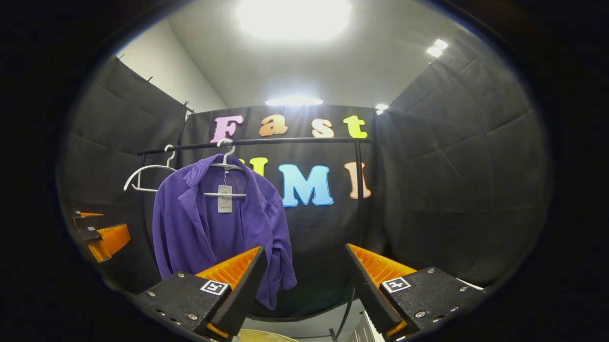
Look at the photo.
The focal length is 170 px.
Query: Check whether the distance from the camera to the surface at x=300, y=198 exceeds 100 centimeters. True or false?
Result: false
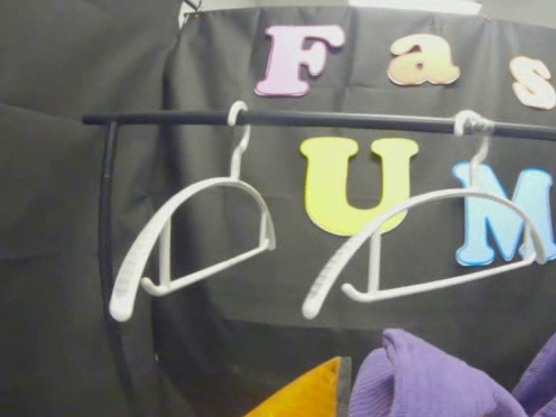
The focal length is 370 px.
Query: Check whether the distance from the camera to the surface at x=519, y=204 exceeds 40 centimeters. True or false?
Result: true
